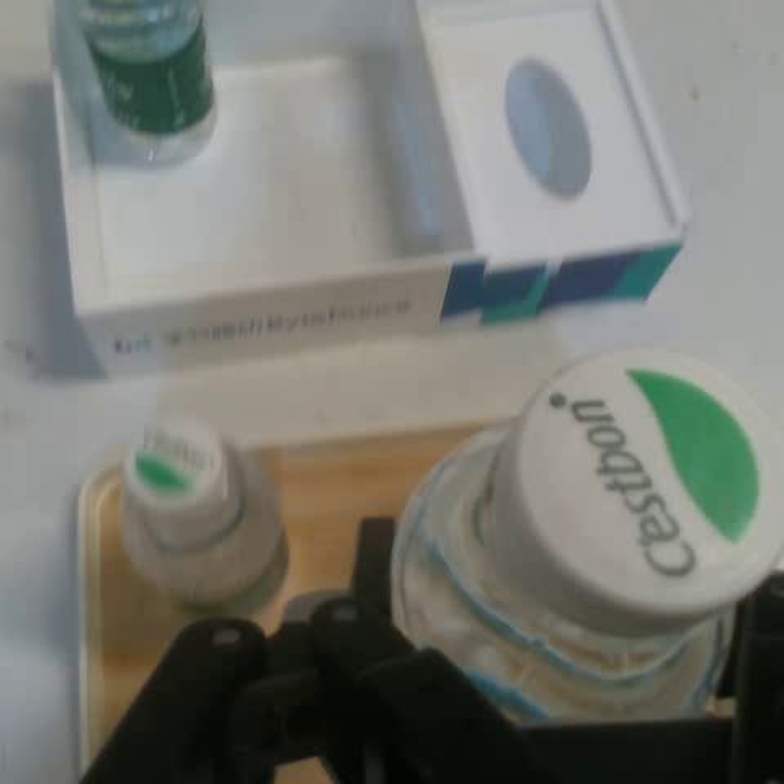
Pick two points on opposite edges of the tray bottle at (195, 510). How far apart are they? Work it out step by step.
True size ≈ 5.7 cm
Edge pixels: (122, 520), (276, 500)
Size in the image = √((276 - 122)² + (520 - 500)²) = 155 px
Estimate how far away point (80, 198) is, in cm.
50.4
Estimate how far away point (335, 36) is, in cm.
59.3
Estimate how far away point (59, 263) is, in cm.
54.7
